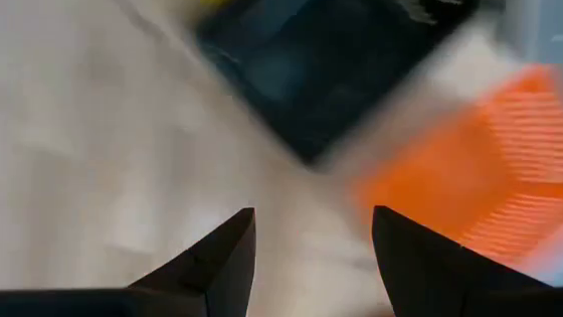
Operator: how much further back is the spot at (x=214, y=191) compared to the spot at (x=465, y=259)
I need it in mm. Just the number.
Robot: 318
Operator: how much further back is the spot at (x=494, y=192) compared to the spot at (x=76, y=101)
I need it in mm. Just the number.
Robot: 59
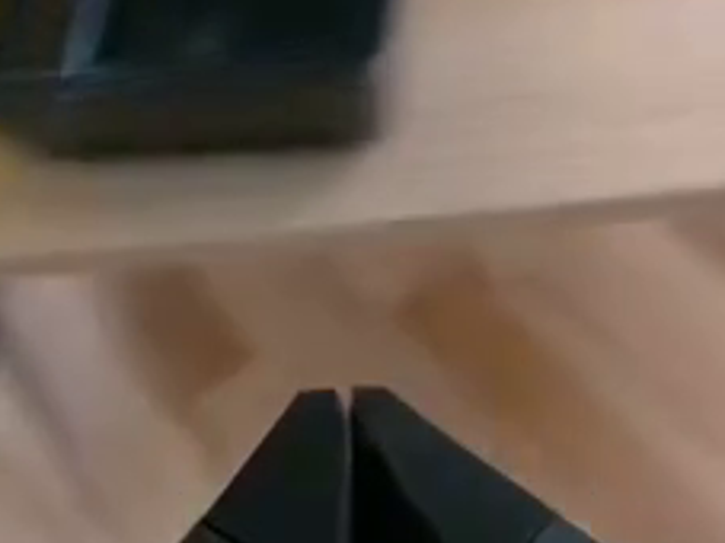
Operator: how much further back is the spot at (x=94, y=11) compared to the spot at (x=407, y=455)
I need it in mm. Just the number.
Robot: 191
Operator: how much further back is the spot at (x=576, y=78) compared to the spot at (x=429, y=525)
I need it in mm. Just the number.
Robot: 163
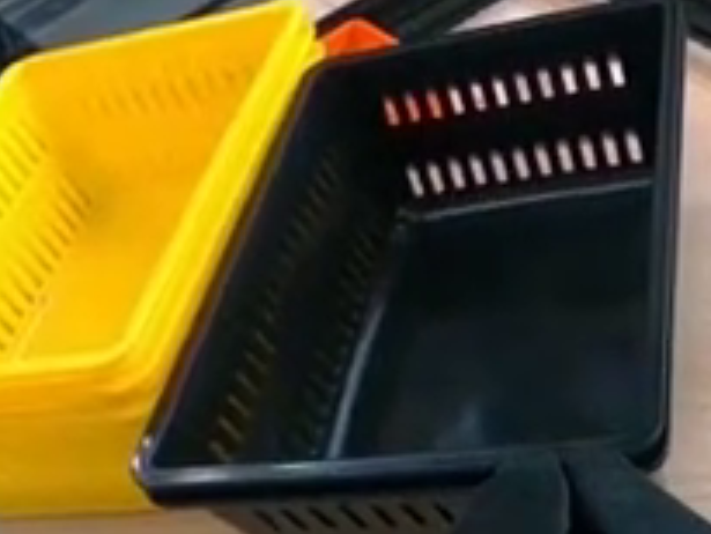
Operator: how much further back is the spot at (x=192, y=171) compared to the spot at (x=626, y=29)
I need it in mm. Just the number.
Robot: 88
